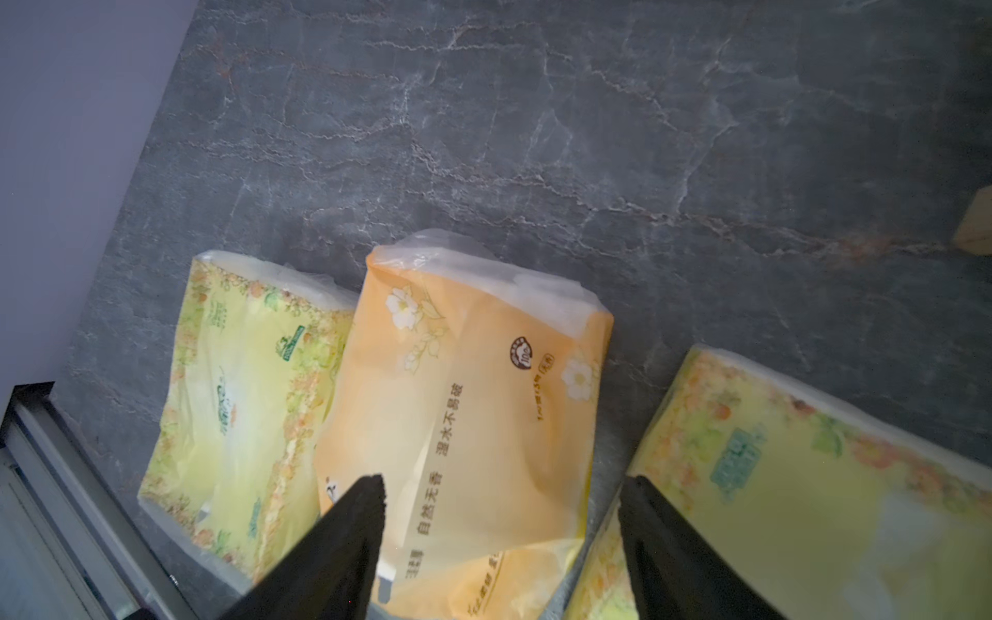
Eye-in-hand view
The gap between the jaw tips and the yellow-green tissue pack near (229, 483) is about 5.6 inches.
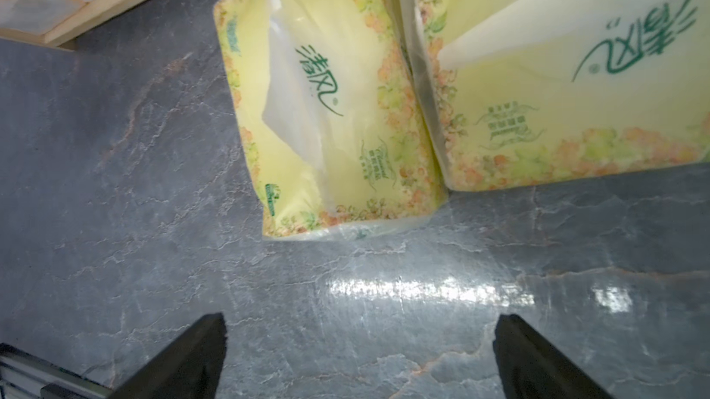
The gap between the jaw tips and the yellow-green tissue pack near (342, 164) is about 2.4 inches.
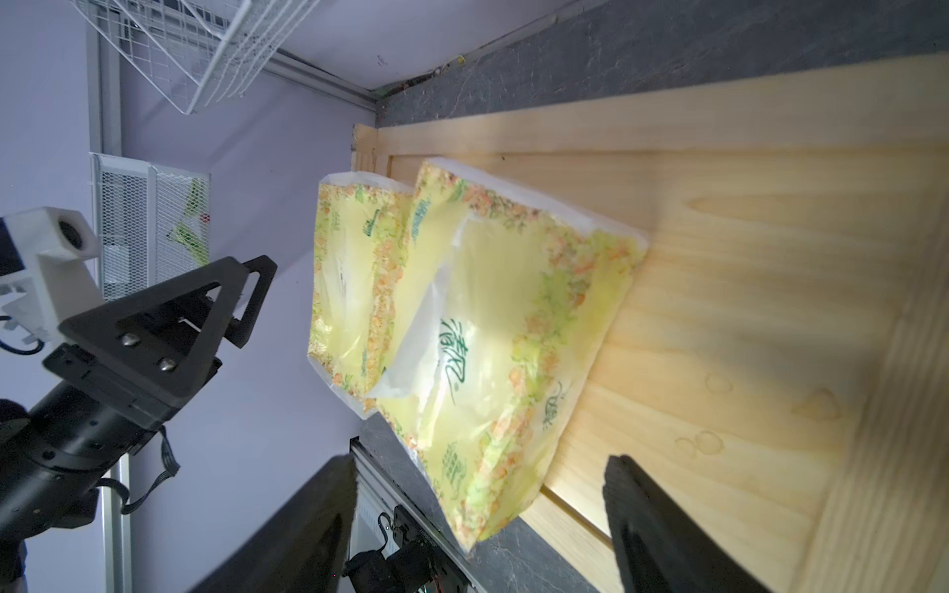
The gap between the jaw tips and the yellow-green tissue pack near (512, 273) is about 2.4 inches.
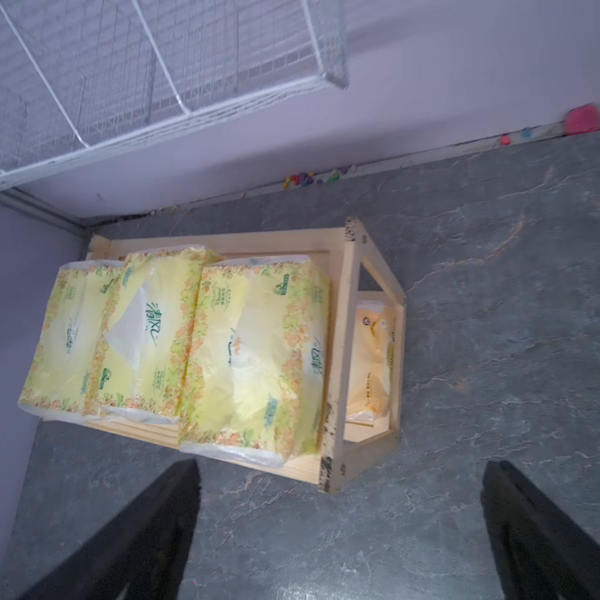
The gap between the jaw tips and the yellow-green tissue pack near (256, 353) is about 5.4 inches.
